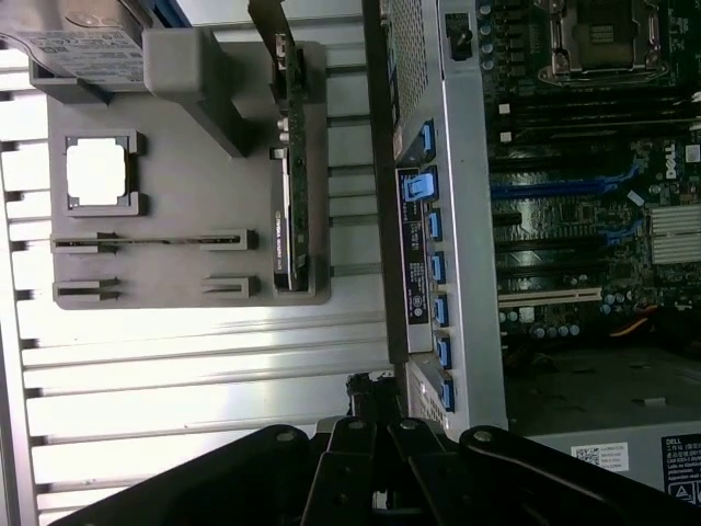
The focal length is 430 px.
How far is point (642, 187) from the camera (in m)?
0.331
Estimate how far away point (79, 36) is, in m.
0.245
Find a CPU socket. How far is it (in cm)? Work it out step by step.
Position in the image: (605, 41)
Edge pixels: (550, 43), (659, 43)
Size in the image = 659 − 550 = 109 px
Real size ≈ 8.5 cm
Distance = focal length × real size ÷ size in the image = 430 × 8.5 ÷ 109 = 33.5 cm
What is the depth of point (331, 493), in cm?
7.9
